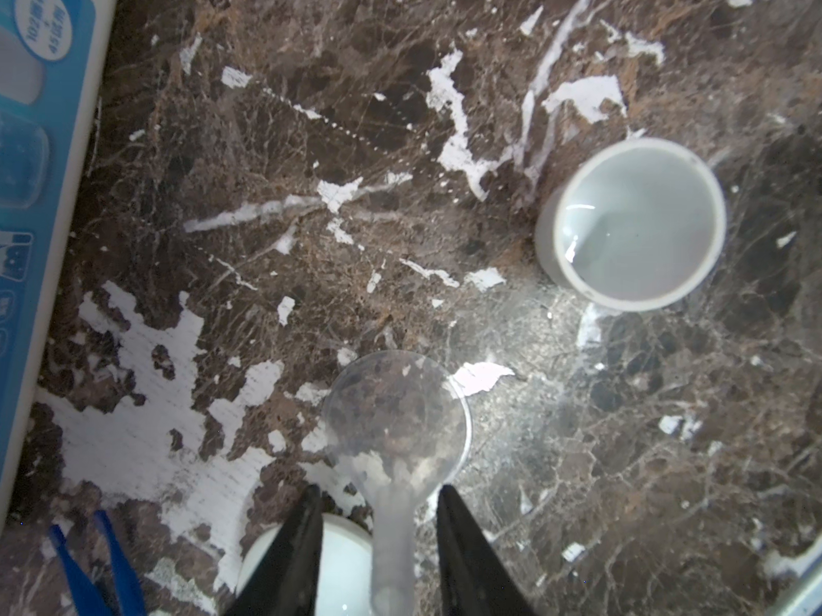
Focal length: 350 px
The white bowl @ column 345, row 559 lies ahead of the gripper tips, along the gripper axis, by 1.8cm.
In the wrist camera image, pointing straight at the white bowl @ column 345, row 559 requires the gripper to move down.
With the gripper as reference, the white bowl @ column 345, row 559 sits to the left.
